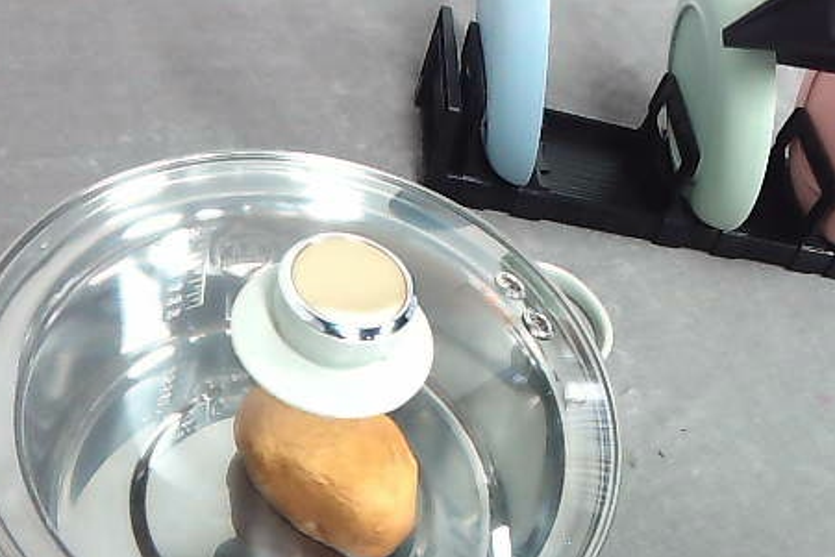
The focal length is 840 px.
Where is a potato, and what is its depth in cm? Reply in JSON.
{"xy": [336, 474], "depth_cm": 34.3}
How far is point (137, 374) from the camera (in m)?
0.382
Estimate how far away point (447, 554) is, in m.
0.409
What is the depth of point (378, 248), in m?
0.292
